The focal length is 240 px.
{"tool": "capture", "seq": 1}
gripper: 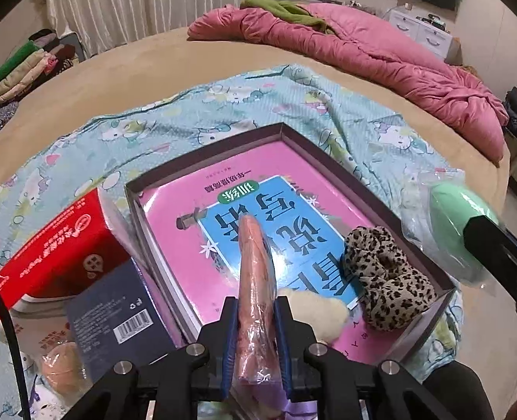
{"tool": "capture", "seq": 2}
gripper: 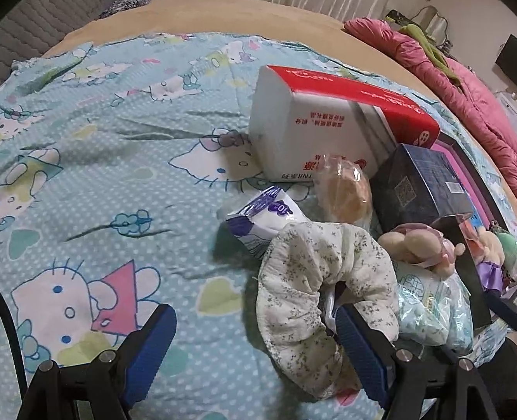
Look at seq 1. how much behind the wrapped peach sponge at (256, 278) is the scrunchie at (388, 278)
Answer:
I'd say 7.1 cm.
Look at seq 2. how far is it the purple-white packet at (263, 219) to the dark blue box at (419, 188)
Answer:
Close to 12.8 cm.
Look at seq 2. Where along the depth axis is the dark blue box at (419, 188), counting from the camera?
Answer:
15.8 cm.
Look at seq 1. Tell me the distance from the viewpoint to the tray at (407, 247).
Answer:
Depth: 21.7 cm.
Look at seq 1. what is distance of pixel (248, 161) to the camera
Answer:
About 30.2 cm.
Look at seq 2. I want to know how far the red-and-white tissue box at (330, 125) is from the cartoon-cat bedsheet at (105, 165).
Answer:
It's about 18.7 cm.
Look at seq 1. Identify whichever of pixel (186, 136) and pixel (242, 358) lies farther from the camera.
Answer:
Probably pixel (186, 136).
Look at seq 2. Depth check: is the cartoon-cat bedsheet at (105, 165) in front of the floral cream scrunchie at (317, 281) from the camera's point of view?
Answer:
no
